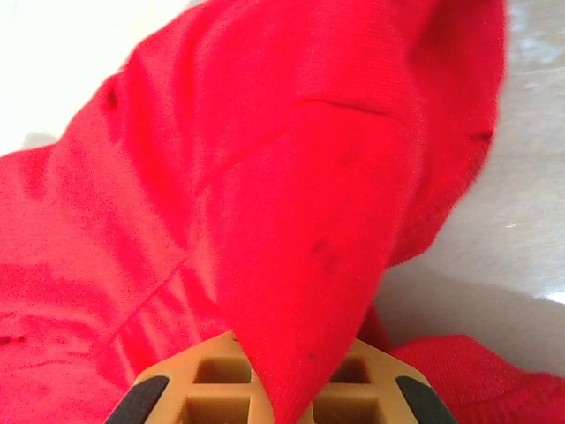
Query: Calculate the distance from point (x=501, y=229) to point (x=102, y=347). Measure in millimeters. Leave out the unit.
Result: 199
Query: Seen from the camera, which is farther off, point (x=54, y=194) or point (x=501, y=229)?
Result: point (x=54, y=194)
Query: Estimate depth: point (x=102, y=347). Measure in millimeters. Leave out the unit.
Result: 189
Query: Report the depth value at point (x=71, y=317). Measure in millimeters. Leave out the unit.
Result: 196
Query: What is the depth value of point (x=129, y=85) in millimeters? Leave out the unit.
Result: 139
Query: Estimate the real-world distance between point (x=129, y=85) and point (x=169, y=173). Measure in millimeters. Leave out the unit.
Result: 39
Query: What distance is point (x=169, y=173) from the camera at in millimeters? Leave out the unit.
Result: 142
